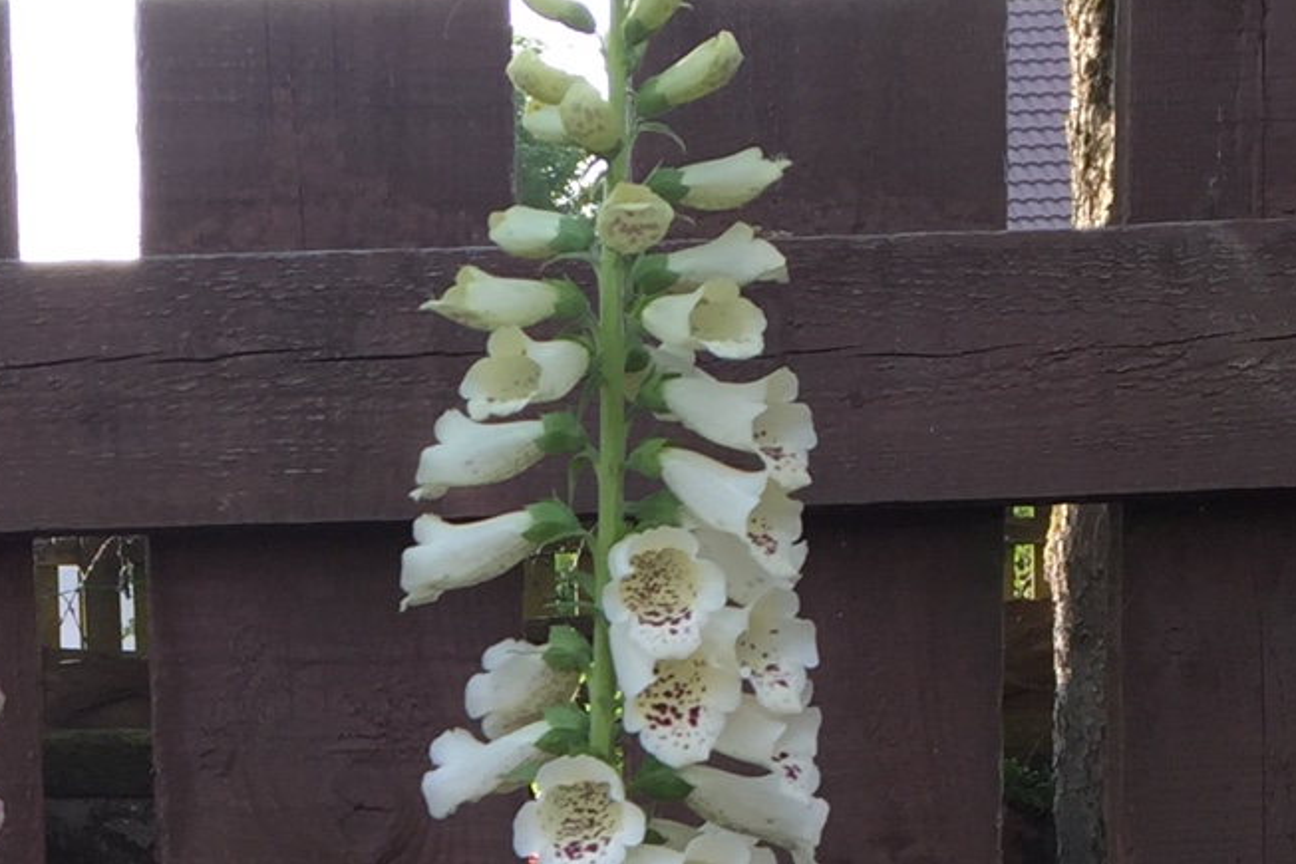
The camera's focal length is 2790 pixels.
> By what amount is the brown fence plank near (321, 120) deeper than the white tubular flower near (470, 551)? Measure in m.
0.36 m
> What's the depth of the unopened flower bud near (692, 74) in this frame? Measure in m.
0.85 m
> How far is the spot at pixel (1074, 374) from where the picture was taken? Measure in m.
1.20 m
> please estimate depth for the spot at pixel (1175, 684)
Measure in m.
1.26 m
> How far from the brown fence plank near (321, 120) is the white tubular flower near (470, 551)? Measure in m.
0.41 m
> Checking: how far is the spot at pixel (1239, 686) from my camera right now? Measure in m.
1.26 m
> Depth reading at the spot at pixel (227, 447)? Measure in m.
1.18 m
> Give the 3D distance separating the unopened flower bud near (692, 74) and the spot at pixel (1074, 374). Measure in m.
0.40 m
